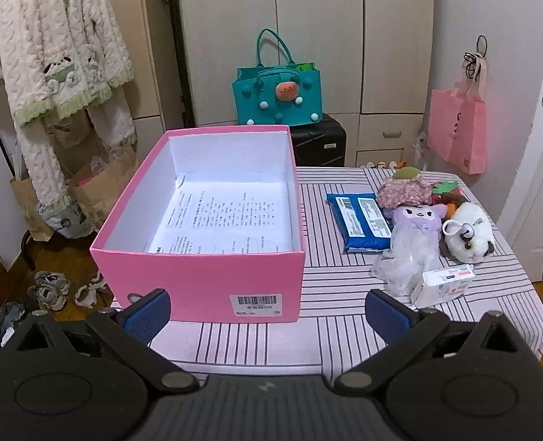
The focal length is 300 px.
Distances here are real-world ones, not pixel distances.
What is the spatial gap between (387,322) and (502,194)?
3.333 feet

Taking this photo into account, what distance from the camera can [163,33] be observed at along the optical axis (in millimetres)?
1103

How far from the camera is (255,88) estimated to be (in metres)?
0.937

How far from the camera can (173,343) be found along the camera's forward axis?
297 millimetres

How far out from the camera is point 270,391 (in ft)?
0.176

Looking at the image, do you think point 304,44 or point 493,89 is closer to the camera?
point 493,89

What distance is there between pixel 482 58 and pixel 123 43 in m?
1.323

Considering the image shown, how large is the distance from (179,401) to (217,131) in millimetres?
467

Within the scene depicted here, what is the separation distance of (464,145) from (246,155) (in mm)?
847

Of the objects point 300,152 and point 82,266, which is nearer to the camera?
point 300,152

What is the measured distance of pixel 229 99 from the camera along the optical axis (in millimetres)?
1133

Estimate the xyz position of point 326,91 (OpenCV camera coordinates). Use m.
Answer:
(0.230, -0.531, 1.163)

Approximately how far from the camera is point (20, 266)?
1.152m

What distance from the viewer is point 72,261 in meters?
1.282

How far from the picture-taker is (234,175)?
52.5 cm

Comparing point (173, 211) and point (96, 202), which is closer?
point (173, 211)

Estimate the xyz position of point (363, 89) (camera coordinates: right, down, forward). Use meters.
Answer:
(0.394, -0.558, 1.170)
